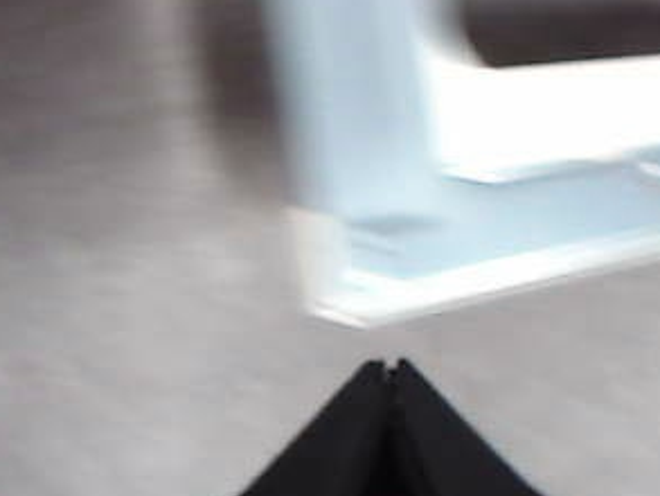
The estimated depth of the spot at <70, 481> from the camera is 200 mm.
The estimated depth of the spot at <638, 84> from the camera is 215 mm.
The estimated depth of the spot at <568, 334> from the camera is 268 mm.
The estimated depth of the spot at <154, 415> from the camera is 208 mm.
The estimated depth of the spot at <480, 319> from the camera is 252 mm.
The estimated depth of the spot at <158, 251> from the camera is 208 mm.
